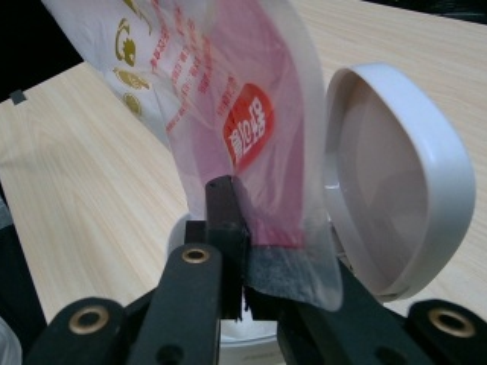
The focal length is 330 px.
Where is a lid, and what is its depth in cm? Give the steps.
Location: (397, 171)
Edges: (399, 72), (399, 297)
Size in pixels = 297 - 72 = 225 px
Real size ~ 7.2 cm
Depth = focal length * real size / size in pixels = 330 * 7.2 / 225 = 10.6 cm
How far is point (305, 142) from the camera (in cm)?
6.0
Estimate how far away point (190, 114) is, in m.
0.133
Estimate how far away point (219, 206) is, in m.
0.093
